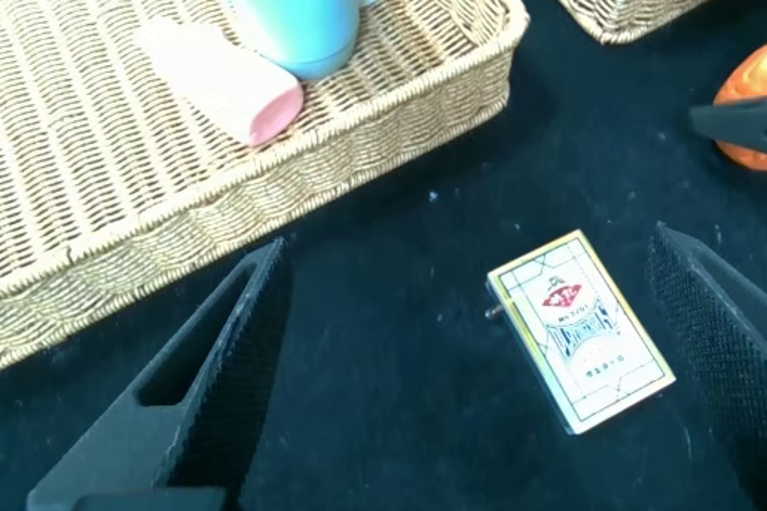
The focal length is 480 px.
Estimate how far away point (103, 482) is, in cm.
6.2
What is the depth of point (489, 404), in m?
0.27
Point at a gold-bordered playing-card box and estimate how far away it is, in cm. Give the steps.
Location: (599, 363)
Edge pixels: (537, 250), (624, 409)
Size in the image = √((624 - 537)² + (409 - 250)²) = 181 px
Physical size ≈ 9.6 cm
Depth = focal length · physical size / size in the image = 480 · 9.6 / 181 = 25.5 cm
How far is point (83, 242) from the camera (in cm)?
22.7
